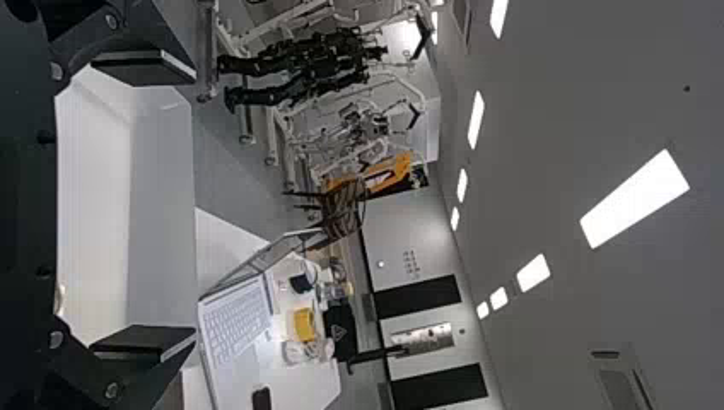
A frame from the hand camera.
Of the spot at (414, 378) and the spot at (161, 282), which one is farther from the camera?
The spot at (414, 378)
Which is farther from the spot the photo was taken from, the spot at (453, 251) or the spot at (173, 303)?
The spot at (453, 251)
How distant is the spot at (426, 330) from the spot at (414, 378)?
About 0.94 m
